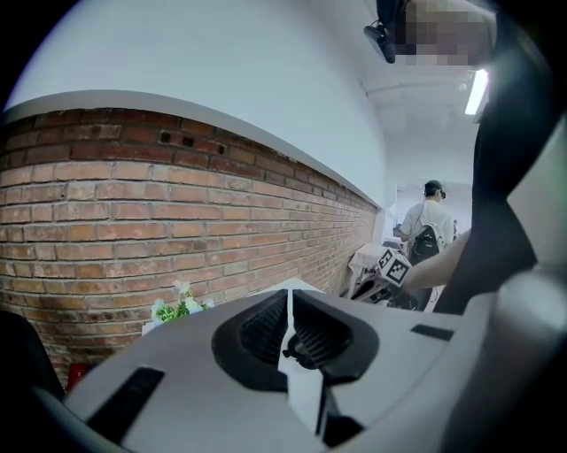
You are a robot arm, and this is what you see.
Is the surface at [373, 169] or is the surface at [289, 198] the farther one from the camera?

That would be the surface at [373, 169].

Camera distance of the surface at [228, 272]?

Somewhere near 51.5 centimetres.

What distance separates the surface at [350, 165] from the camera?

That's 87.2 centimetres.

